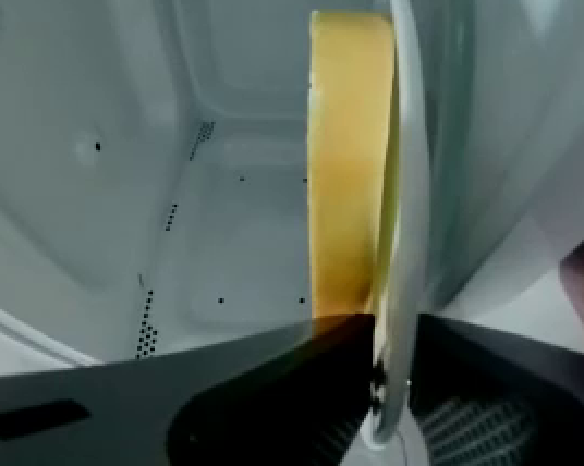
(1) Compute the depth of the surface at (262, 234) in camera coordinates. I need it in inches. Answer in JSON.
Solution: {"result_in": 12.0}
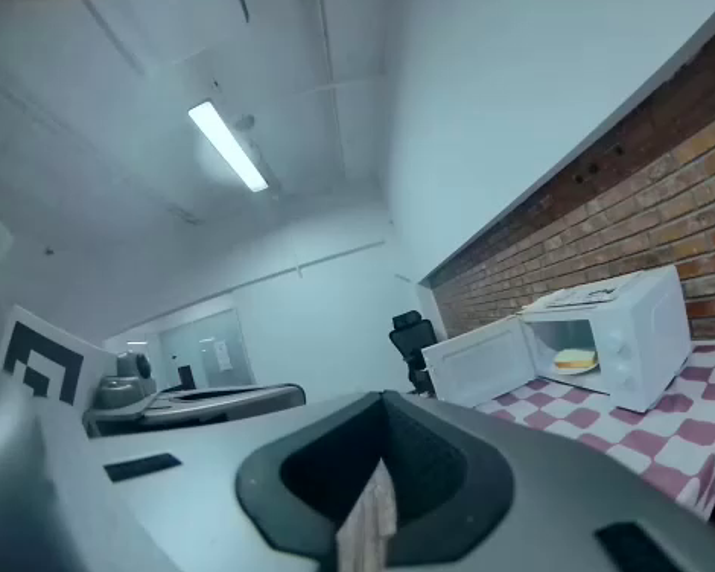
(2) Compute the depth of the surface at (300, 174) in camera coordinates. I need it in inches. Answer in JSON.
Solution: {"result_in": 117.2}
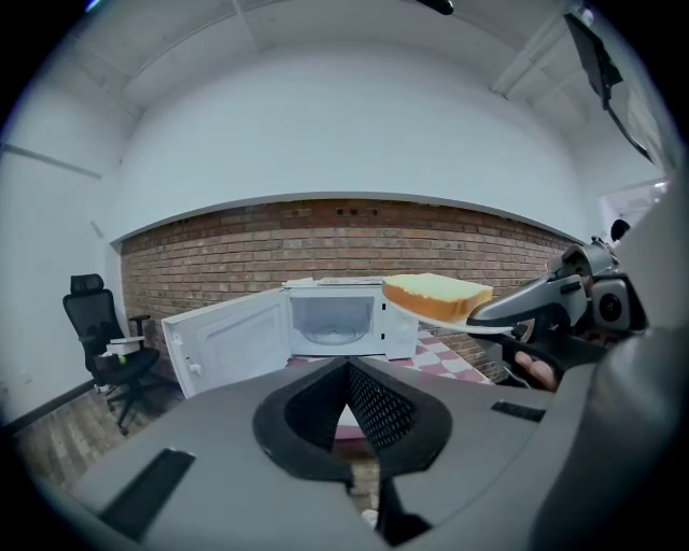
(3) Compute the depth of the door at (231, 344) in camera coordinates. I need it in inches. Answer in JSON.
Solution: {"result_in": 10.7}
